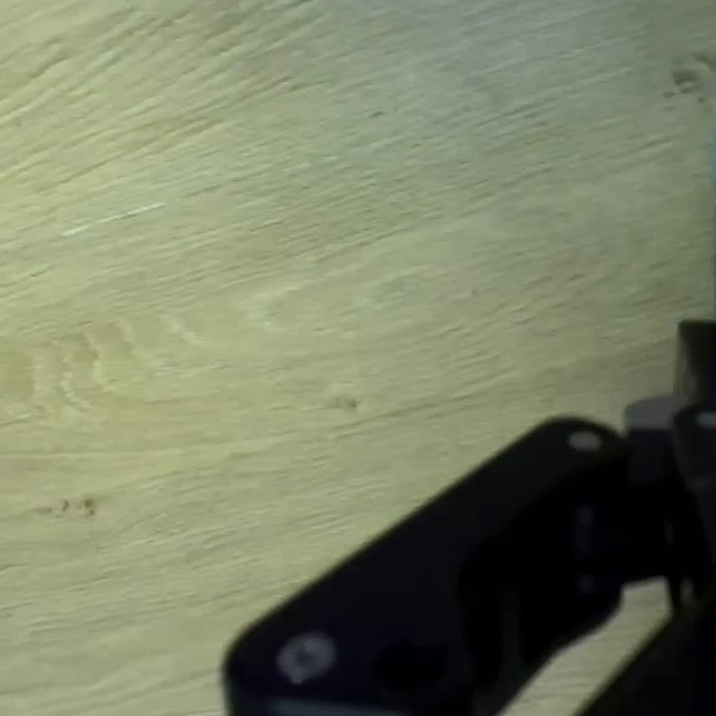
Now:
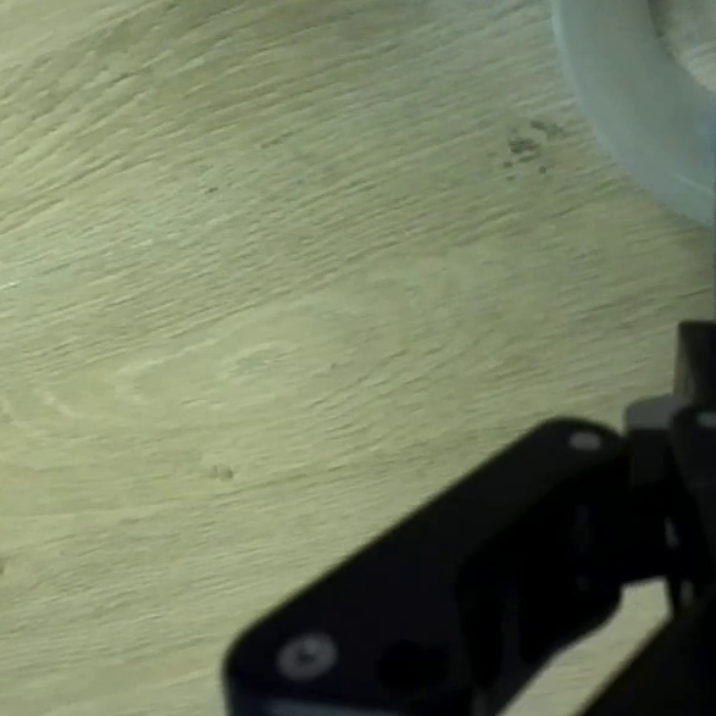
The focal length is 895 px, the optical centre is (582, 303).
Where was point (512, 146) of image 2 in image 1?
[675, 77]
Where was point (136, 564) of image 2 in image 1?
[241, 503]
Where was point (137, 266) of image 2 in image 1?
[290, 189]
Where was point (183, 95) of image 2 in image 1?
[362, 19]
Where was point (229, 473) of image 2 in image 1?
[353, 404]
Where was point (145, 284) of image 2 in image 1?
[296, 207]
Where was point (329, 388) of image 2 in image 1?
[468, 315]
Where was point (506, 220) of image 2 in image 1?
[662, 148]
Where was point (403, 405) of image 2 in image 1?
[539, 333]
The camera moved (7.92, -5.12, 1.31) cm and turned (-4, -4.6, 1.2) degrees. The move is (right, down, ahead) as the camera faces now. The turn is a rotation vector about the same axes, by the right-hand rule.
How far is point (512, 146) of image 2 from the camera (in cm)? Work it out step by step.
Match in image 1: (675, 77)
Lens distortion: small
With the camera's turn undone = (675, 77) rotated by (4, 4.6, -1.2) degrees = (746, 3)
Shift in x = 746 - 512 = 234 px
Pixels from centre = 746 - 582 = 164 px
Depth = (focal length · move right - pixels from centre · move ahead) / shift = (895 · 7.92 - 164 · 1.31) / 234 = (7088.4 - 214.84) / 234 = 6873.56 / 234 = 29.4 cm
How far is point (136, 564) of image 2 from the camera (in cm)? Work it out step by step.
Match in image 1: (241, 503)
Lens distortion: small
With the camera's turn undone = (241, 503) rotated by (4, 4.6, -1.2) degrees = (328, 440)
Shift in x = 328 - 136 = 192 px
Pixels from centre = 328 - 582 = -254 px
Depth = (focal length · move right - pixels from centre · move ahead) / shift = (895 · 7.92 - (-254) · 1.31) / 192 = (7088.4 - (-332.74)) / 192 = 7421.14 / 192 = 38.7 cm
